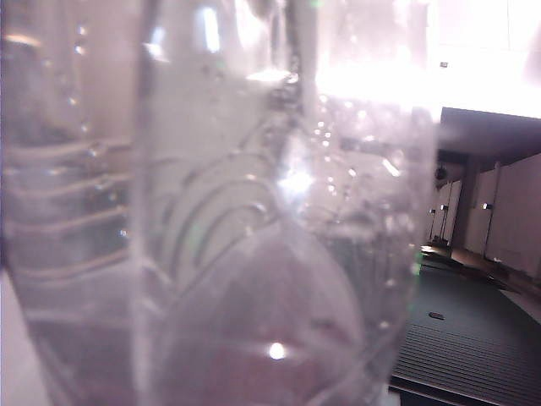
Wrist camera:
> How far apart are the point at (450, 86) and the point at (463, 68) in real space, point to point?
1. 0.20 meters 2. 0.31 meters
1. 0.20 meters
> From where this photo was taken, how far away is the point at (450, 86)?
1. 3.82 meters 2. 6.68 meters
1. 3.82 meters
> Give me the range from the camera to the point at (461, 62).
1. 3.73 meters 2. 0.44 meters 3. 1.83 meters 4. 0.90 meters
1. 3.73 meters
